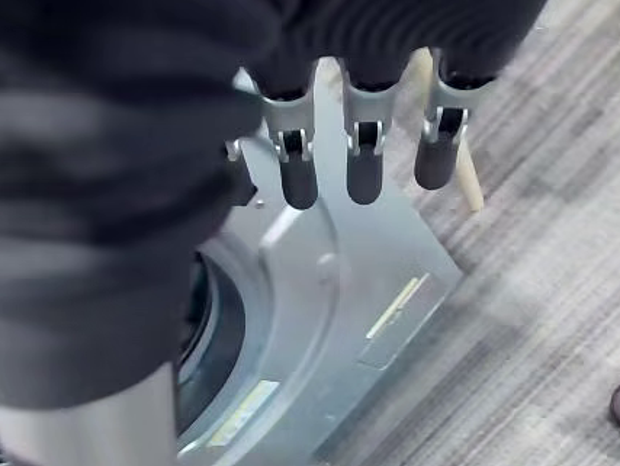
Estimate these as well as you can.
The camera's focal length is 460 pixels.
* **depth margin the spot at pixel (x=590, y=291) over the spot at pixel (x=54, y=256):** 51.2 cm
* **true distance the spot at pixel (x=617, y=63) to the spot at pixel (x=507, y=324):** 39.5 cm
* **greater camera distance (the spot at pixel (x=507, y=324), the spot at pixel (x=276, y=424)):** The spot at pixel (x=507, y=324)
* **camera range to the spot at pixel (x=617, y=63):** 66.1 cm
